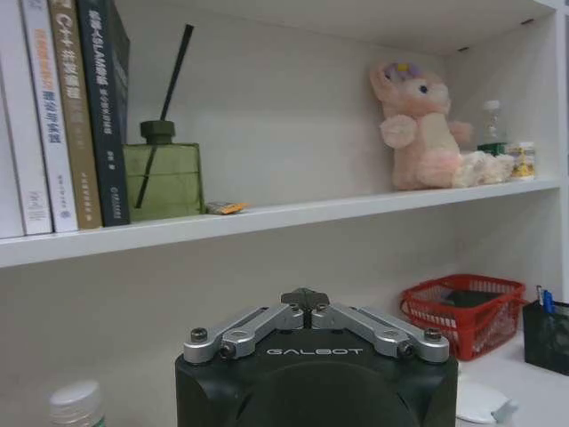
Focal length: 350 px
Operator: From where this photo was taken, how far away is the red basket seen at (462, 311)? Use a full sentence.
Robot: The distance from the camera to the red basket seen at (462, 311) is 655 mm.
Operator: The spot at (529, 205) — depth? Use a full sentence.
Robot: Seen from the camera, the spot at (529, 205) lies at a depth of 758 mm.
Operator: What is the Euclidean distance between the red basket seen at (462, 311) and the spot at (265, 303)? Use a full sentence.
Robot: The vector from the red basket seen at (462, 311) to the spot at (265, 303) has a length of 371 mm.
Operator: Could you estimate how far the spot at (95, 409) is from the camera? Use a full sentence.
Robot: The camera's distance to the spot at (95, 409) comes out to 314 mm.
